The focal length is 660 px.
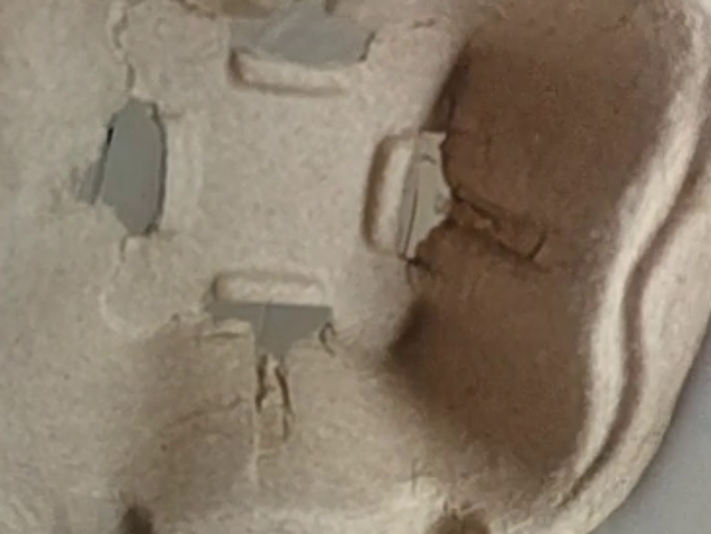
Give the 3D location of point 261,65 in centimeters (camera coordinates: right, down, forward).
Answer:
(-1.3, -3.0, 9.3)

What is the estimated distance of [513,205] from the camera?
0.301 ft

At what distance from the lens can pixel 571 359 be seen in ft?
0.264

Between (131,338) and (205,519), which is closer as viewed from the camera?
(205,519)

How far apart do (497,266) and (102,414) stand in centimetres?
6.0

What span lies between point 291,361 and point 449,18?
0.185ft

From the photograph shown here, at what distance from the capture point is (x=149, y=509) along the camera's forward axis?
7.7 cm

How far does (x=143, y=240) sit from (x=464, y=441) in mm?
57

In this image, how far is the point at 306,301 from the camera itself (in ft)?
0.346

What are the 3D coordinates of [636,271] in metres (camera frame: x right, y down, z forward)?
(0.034, 0.000, 0.074)

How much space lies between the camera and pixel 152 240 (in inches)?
3.87

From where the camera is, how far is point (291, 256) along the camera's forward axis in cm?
10.5

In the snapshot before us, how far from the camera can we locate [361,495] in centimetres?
8.3

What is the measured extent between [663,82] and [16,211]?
0.243 ft

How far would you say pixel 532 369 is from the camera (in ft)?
0.285

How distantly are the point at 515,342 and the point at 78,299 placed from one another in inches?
2.42

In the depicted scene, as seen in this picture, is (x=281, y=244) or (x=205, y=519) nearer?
(x=205, y=519)

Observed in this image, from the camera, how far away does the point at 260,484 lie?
0.263 ft

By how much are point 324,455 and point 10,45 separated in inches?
2.53

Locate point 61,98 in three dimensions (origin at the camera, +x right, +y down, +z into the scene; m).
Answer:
(-0.035, -0.020, 0.071)
